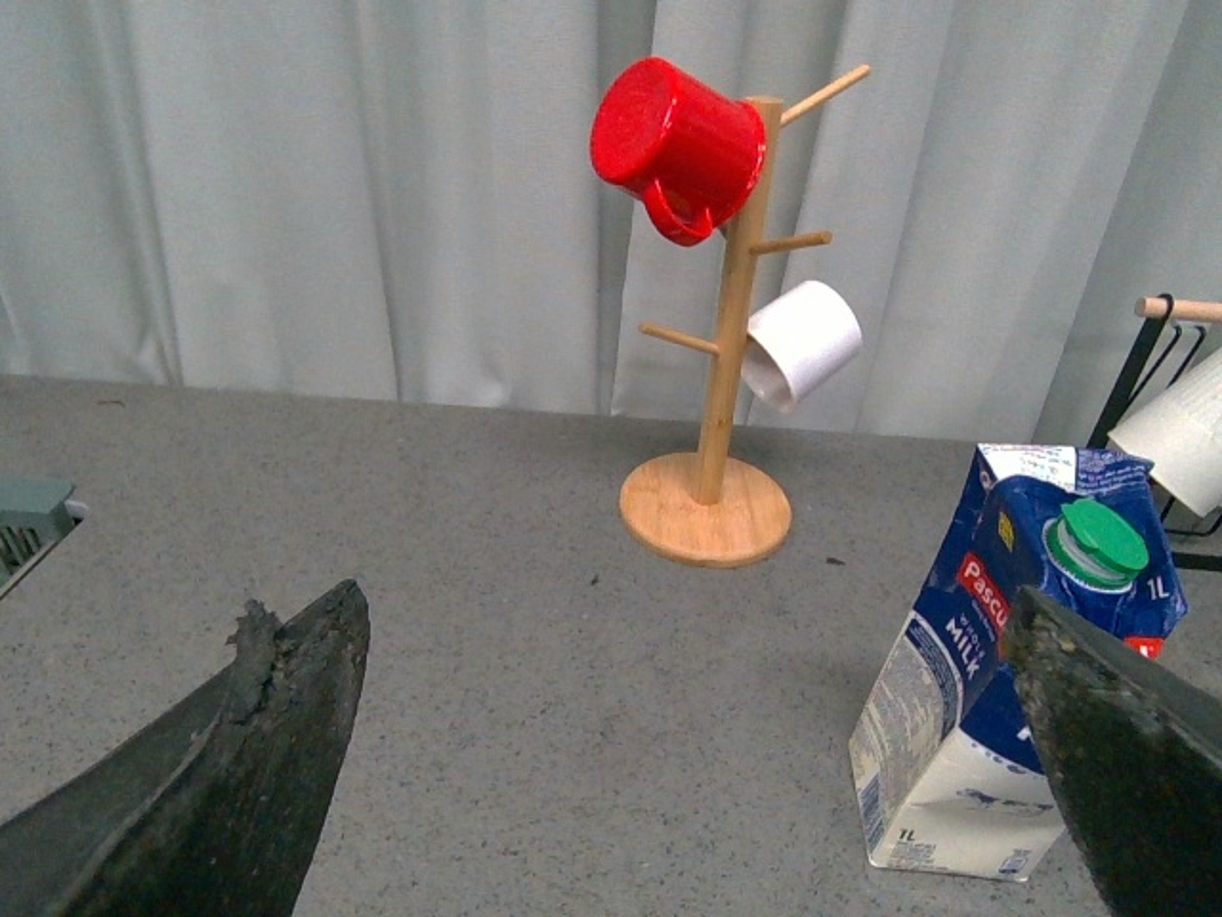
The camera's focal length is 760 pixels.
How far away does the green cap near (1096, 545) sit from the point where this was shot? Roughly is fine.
26 cm

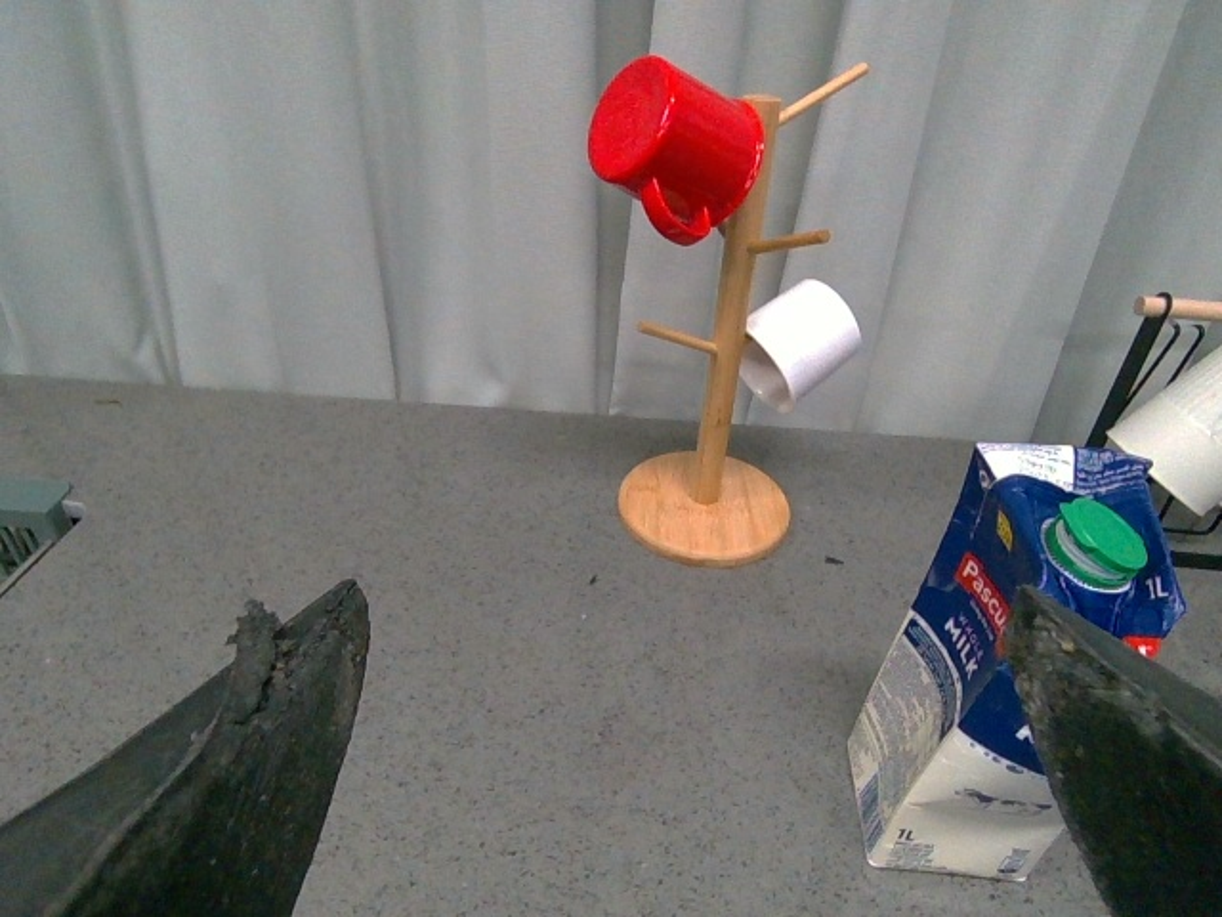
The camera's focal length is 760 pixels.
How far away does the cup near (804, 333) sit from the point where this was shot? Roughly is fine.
50 cm

